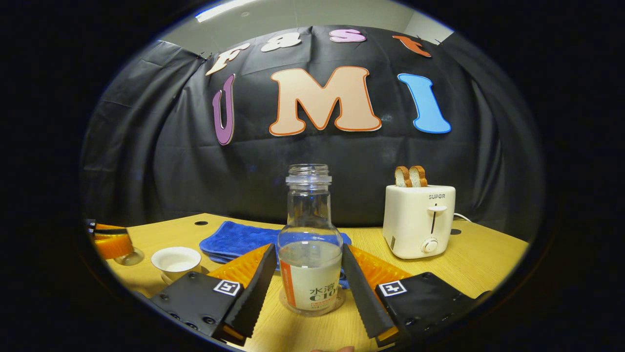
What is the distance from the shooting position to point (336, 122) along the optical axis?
0.465 metres

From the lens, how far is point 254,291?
68 millimetres

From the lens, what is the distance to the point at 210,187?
59.9 cm

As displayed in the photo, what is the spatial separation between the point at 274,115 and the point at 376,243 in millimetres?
574

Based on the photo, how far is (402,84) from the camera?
0.415 metres

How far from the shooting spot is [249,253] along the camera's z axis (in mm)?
118

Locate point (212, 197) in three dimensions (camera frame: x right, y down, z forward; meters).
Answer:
(-0.464, 0.093, 0.602)

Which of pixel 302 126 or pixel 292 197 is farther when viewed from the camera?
pixel 302 126

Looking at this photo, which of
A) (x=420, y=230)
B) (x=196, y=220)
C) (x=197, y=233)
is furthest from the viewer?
(x=196, y=220)

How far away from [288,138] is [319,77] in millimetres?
302

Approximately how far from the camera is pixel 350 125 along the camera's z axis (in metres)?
0.458

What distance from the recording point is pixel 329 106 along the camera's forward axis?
46.2cm

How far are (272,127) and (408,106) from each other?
0.495 m

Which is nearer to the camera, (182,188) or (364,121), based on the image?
(364,121)

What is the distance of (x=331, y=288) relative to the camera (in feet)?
0.390

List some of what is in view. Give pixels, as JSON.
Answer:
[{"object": "tabletop", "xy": [468, 264]}, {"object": "water bottle", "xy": [309, 254]}]

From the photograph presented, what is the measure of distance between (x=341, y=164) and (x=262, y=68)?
24.71 inches

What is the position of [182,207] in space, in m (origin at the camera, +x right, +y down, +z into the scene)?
(-0.754, 0.180, 0.644)
